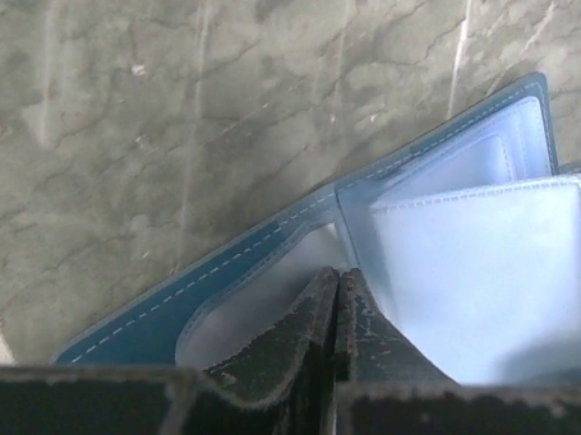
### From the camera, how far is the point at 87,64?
11.2 centimeters

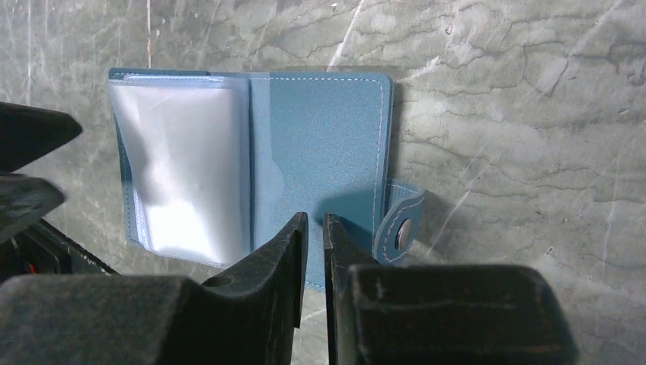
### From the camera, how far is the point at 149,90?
15.8 centimeters

